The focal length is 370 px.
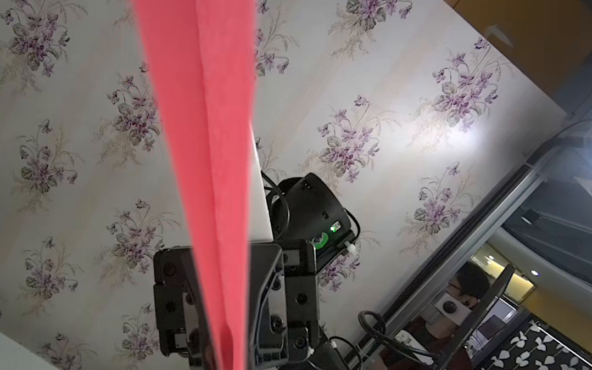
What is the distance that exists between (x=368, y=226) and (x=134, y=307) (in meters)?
0.502

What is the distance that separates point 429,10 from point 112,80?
0.553 meters

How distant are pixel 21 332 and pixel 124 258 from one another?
0.951 ft

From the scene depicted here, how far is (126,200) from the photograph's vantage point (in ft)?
2.247

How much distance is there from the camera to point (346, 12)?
2.255 ft

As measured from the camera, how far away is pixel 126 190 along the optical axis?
68.2 centimetres

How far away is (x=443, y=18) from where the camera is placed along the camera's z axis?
70.0cm

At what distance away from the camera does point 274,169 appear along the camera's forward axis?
0.712 meters

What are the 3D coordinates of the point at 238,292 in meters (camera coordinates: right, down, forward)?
(-0.012, 0.021, 0.073)

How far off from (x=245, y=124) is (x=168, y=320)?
186mm

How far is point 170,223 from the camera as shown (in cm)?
70.2

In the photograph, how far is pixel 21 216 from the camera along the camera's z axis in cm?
66.1

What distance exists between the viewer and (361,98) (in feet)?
2.330

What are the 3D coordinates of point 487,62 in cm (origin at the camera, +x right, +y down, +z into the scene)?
(31.4, -18.6, 71.5)

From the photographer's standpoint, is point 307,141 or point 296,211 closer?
point 296,211

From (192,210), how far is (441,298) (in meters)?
0.760

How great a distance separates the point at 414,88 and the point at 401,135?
7.7cm

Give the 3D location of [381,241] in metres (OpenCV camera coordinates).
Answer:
(0.161, 0.108, 0.753)

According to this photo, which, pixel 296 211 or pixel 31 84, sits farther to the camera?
pixel 31 84

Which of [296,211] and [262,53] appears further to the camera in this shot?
[262,53]

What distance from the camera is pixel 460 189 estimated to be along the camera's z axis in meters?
0.750
